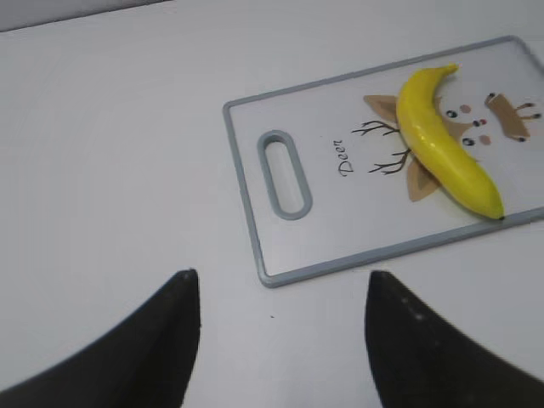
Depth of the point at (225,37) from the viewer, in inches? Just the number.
21.3

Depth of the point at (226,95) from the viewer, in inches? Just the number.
19.3

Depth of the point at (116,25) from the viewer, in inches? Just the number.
22.3

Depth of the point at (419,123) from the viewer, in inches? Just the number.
15.9

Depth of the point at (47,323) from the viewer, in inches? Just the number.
14.4

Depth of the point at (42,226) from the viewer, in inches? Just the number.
16.4

